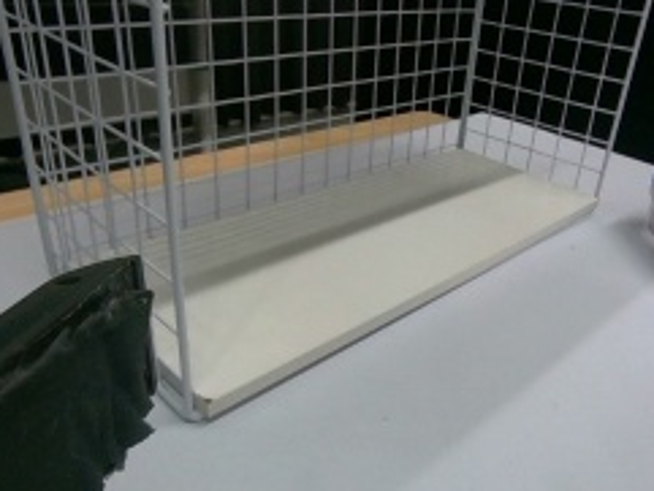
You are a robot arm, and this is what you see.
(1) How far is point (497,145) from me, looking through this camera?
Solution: 0.643 m.
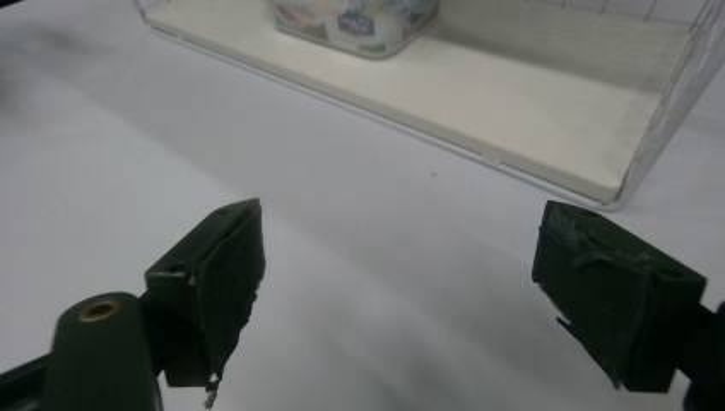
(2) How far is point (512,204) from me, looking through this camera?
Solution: 0.175 m.
